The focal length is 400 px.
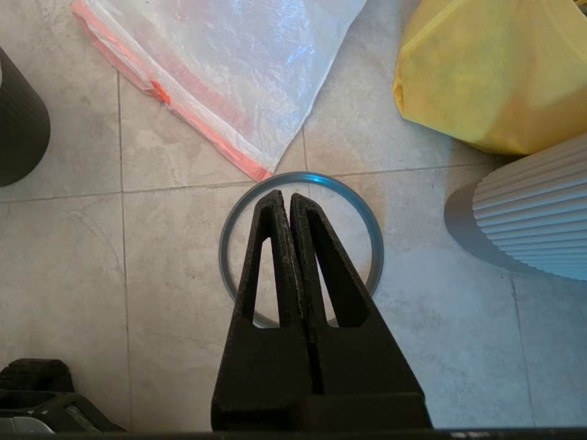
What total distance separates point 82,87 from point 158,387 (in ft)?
1.679

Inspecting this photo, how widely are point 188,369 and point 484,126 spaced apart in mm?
554

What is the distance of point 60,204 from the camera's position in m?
0.604

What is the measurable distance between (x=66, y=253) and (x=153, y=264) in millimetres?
145

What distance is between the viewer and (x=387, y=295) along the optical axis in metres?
0.626

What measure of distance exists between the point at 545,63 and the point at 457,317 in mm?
385

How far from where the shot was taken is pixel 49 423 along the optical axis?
0.344 m

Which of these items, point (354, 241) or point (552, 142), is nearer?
point (552, 142)

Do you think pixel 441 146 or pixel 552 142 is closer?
pixel 552 142

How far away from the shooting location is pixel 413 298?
0.629 m

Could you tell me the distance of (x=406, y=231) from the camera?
25.10 inches

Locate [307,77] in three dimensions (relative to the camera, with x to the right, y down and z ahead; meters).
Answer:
(0.020, -0.224, 0.612)

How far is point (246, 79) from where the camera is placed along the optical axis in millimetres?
620

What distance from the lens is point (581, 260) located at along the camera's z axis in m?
0.448

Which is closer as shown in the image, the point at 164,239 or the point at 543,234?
the point at 543,234

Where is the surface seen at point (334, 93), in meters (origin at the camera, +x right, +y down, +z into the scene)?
(0.067, -0.210, 0.651)

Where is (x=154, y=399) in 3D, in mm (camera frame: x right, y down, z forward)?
(-218, 281, 583)

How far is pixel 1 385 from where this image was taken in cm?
46.2

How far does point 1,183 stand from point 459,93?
0.704 metres

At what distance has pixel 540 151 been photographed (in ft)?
1.578

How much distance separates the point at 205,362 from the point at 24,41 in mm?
624
